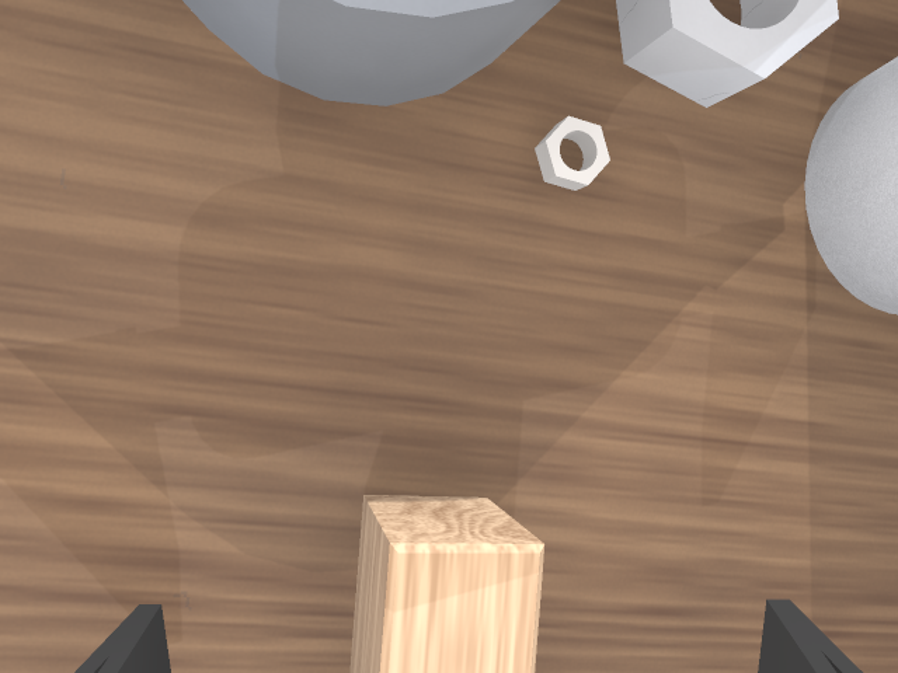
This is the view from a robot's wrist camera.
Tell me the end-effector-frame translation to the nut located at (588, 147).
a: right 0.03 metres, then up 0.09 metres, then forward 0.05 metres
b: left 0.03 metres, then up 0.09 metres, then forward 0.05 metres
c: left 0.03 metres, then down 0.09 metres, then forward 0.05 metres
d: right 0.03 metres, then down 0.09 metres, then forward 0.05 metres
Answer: a
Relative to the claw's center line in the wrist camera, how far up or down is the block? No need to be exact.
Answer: up 0.02 metres
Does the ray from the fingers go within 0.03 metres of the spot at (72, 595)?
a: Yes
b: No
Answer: b
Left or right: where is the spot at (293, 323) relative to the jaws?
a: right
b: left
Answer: b
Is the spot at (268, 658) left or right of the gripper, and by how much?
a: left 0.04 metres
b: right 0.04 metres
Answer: a
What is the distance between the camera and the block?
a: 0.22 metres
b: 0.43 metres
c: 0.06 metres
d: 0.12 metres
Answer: d
